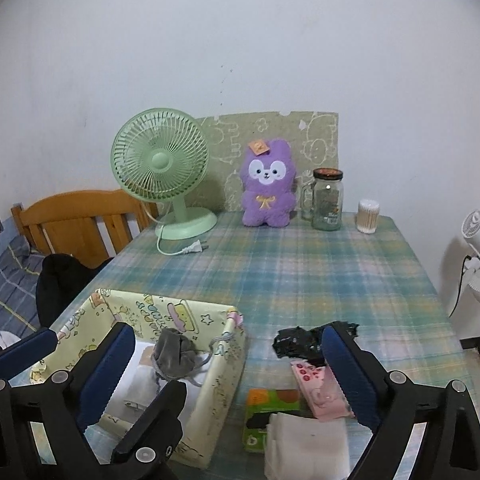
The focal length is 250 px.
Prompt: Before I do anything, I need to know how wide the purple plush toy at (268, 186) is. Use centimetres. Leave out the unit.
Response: 12.9

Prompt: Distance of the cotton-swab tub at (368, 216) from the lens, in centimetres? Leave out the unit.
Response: 51.0

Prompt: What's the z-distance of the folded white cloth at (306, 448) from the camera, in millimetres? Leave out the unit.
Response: 157

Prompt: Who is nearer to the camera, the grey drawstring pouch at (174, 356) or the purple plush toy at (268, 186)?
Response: grey drawstring pouch

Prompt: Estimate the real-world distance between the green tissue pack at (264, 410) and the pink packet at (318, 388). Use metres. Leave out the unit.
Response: 0.066

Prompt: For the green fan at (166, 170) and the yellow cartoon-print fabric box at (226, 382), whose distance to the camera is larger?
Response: green fan

